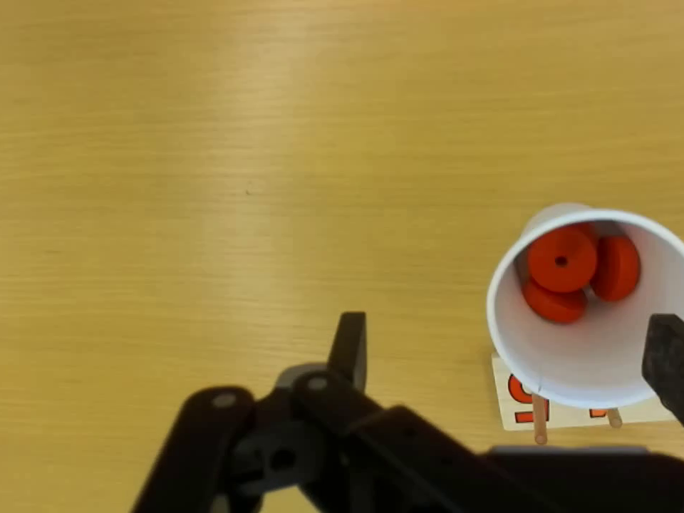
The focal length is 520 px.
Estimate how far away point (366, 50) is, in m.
0.307
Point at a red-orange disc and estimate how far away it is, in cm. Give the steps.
Position in the image: (617, 275)
Edges: (611, 301), (622, 236)
Apparent size = √((622 − 611)² + (301 − 236)²) = 66 px
Real size ≈ 3.5 cm
Distance = focal length × real size / apparent size = 520 × 3.5 / 66 = 27.6 cm
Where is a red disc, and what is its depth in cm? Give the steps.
Position in the image: (563, 250)
Edges: (528, 267), (595, 253)
Apparent size = √((595 − 528)² + (267 − 253)²) = 68 px
Real size ≈ 3.7 cm
Distance = focal length × real size / apparent size = 520 × 3.7 / 68 = 28.3 cm
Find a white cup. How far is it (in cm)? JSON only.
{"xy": [573, 360], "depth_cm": 25.6}
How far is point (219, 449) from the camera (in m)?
0.093
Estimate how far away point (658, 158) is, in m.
0.295
